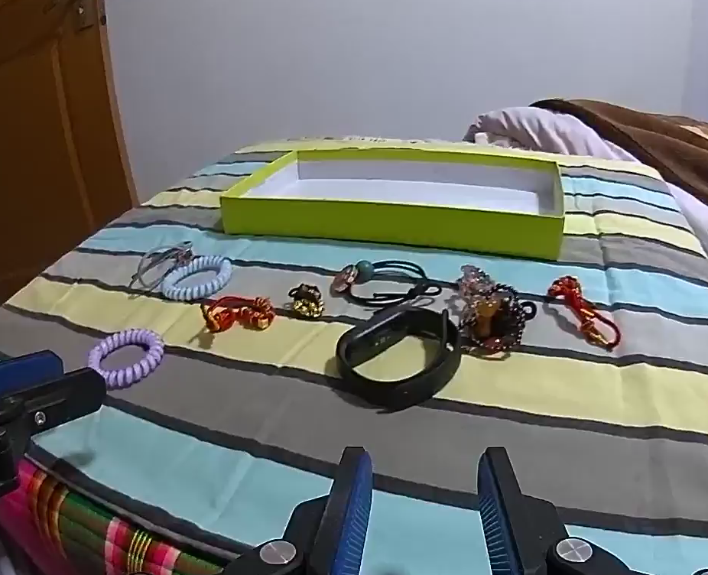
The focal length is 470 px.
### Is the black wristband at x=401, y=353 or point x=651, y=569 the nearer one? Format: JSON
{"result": "point x=651, y=569"}

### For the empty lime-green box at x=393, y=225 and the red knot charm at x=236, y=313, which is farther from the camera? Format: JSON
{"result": "empty lime-green box"}

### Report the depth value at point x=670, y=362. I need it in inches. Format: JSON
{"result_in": 8.3}

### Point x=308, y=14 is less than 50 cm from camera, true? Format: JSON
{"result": false}

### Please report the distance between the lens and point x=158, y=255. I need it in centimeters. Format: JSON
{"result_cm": 38.5}

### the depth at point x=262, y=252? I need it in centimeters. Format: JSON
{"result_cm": 36.4}

